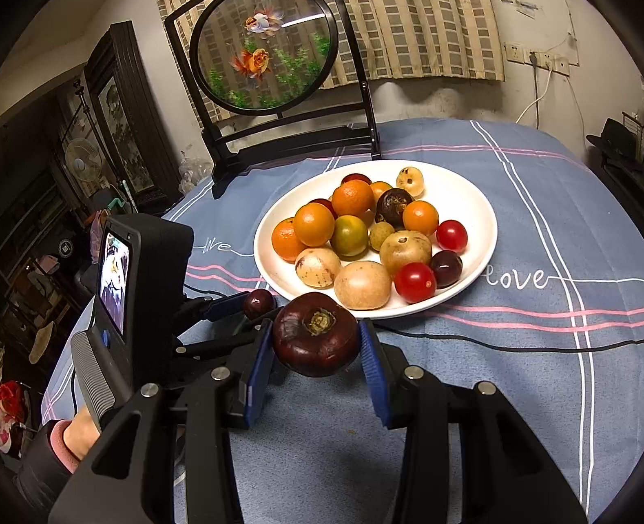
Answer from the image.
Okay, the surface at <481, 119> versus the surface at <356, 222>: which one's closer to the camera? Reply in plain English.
The nearer one is the surface at <356, 222>.
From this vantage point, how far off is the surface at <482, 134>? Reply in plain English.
The surface at <482, 134> sits about 37.5 cm away.
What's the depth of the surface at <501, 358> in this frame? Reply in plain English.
13.8 cm or so.
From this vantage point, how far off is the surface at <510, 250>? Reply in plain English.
It's roughly 19.8 cm from the lens.
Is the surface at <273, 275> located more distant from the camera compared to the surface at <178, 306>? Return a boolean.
true
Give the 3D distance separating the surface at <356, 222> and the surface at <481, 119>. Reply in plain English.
Estimated: 100.6 cm.
